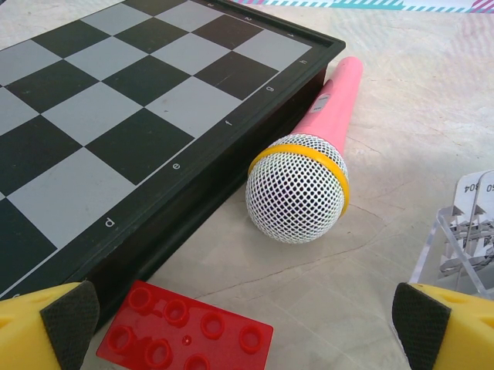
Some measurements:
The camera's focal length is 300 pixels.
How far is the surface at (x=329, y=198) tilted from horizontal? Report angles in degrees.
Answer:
50
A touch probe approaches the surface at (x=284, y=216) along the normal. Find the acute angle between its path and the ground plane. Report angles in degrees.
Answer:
28
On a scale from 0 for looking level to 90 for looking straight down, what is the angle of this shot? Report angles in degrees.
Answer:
53
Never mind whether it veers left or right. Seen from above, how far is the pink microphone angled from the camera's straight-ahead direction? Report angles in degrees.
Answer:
28
